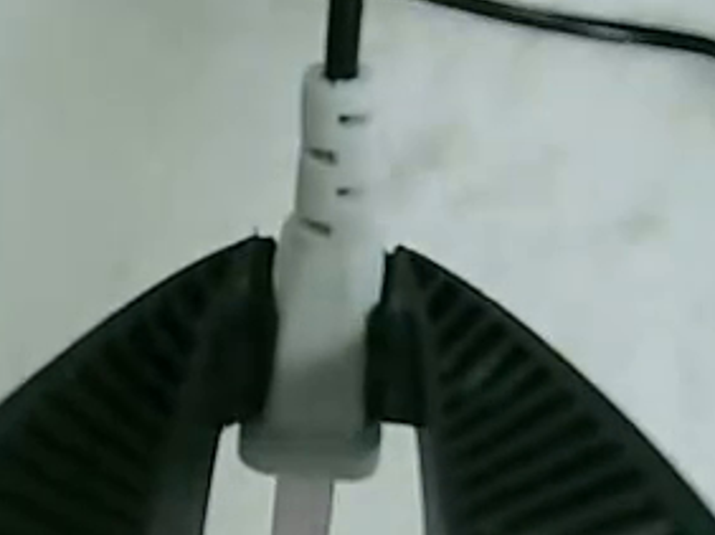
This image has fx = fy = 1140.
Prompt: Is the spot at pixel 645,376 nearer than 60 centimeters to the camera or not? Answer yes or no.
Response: Yes

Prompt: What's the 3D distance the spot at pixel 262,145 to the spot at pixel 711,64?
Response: Approximately 11.2 centimeters

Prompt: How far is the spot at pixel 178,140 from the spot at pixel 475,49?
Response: Approximately 7.4 centimeters

